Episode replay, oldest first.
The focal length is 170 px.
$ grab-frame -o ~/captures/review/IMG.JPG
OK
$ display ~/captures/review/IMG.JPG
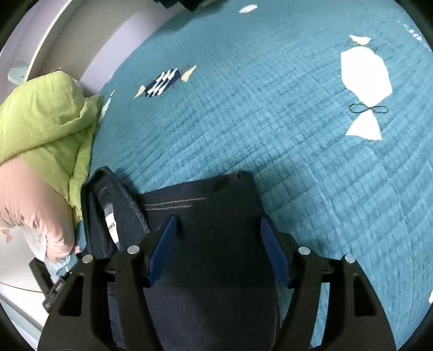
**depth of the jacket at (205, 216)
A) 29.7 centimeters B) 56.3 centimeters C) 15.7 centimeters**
C) 15.7 centimeters

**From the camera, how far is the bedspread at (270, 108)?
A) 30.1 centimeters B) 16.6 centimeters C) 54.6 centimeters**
B) 16.6 centimeters

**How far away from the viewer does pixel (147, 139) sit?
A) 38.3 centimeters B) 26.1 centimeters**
B) 26.1 centimeters

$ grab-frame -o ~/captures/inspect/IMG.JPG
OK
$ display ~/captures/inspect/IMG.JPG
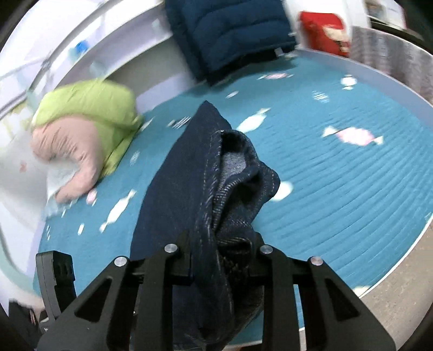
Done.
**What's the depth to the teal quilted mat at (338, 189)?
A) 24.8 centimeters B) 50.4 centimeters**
A) 24.8 centimeters

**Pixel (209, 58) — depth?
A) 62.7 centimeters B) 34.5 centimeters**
A) 62.7 centimeters

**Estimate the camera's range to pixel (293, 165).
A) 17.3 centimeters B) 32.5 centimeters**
B) 32.5 centimeters

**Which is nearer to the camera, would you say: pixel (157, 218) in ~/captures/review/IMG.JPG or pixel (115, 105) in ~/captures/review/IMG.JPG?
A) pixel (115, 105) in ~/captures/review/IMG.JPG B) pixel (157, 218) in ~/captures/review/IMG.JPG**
B) pixel (157, 218) in ~/captures/review/IMG.JPG

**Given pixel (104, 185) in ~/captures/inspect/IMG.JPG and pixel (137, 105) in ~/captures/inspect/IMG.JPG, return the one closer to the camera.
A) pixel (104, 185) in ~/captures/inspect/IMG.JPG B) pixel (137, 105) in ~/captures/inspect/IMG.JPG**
A) pixel (104, 185) in ~/captures/inspect/IMG.JPG

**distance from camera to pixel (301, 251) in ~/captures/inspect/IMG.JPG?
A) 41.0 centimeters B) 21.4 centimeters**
B) 21.4 centimeters

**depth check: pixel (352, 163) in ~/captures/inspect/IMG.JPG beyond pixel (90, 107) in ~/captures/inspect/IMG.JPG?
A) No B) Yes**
A) No

